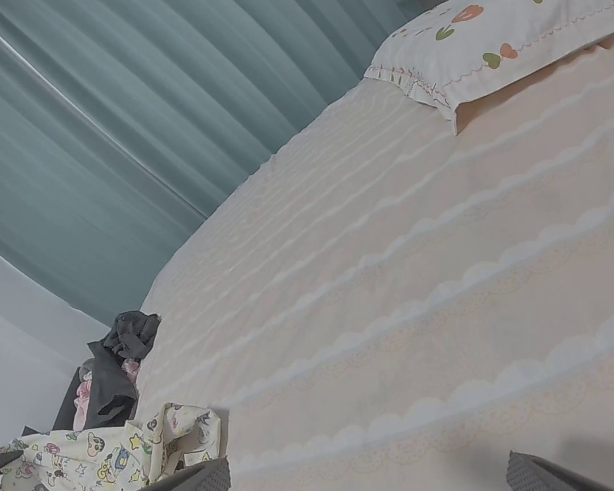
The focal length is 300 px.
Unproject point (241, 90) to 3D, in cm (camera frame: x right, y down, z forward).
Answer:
(-33.5, -77.4, 145.7)

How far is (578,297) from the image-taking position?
0.382ft

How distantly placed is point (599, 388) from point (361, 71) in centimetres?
160.9

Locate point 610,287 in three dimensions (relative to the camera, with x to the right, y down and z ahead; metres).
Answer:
(0.157, 0.013, 0.106)

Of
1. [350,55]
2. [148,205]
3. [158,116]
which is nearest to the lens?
[350,55]

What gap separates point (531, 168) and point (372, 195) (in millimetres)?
190

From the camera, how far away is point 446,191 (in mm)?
265

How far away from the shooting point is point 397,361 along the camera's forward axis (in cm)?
17.9

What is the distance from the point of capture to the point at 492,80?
299 millimetres

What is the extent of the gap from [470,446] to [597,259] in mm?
129

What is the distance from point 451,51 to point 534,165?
22.5cm

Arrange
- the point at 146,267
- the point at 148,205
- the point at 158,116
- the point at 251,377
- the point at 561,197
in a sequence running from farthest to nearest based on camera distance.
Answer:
the point at 146,267 → the point at 148,205 → the point at 158,116 → the point at 251,377 → the point at 561,197

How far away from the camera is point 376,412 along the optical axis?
0.164 metres

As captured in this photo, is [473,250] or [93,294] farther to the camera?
[93,294]

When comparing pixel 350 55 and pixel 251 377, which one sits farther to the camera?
pixel 350 55

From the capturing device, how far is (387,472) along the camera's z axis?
0.130 meters

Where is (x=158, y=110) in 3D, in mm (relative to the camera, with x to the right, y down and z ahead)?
(-787, -728, 1503)

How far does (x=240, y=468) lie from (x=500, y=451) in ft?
0.724

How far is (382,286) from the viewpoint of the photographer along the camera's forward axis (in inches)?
9.45

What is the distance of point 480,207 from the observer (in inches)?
8.59

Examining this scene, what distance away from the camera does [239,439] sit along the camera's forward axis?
24.4 cm

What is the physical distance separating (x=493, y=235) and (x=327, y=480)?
0.679 feet

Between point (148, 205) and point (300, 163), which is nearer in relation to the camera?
point (300, 163)
